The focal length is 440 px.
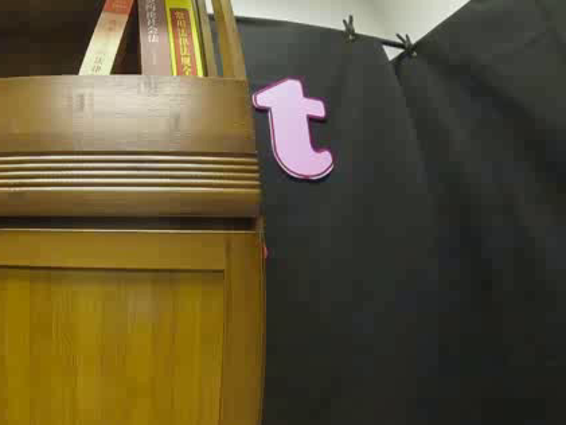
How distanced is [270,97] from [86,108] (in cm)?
75.7

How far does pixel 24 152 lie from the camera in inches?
12.76

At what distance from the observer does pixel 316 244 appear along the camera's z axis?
998mm

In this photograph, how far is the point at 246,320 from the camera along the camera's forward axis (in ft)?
1.142

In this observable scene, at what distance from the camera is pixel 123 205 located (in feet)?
1.111

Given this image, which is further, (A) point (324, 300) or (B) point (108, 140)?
(A) point (324, 300)

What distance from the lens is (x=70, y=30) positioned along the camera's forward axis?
0.778 metres

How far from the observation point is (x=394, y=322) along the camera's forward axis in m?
1.003

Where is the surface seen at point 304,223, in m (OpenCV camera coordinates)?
(0.051, 0.029, 1.003)

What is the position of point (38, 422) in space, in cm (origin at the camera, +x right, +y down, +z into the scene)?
(-18.5, 20.0, 27.1)

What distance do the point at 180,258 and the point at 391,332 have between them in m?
0.794

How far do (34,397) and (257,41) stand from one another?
1.135 meters

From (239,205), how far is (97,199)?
0.401 feet

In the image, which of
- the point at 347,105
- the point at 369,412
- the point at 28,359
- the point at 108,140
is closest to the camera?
the point at 28,359

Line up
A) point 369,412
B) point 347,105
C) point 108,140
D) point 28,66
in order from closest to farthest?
1. point 108,140
2. point 28,66
3. point 369,412
4. point 347,105

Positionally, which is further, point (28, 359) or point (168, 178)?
point (168, 178)

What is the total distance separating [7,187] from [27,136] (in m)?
0.060

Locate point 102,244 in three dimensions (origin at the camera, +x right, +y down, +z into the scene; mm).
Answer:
(-144, 29, 323)

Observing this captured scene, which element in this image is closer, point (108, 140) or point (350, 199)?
point (108, 140)

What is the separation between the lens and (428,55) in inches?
48.39

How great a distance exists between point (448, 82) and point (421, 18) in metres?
0.943

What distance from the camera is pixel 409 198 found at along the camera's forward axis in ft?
3.640

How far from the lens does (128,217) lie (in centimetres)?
34.6
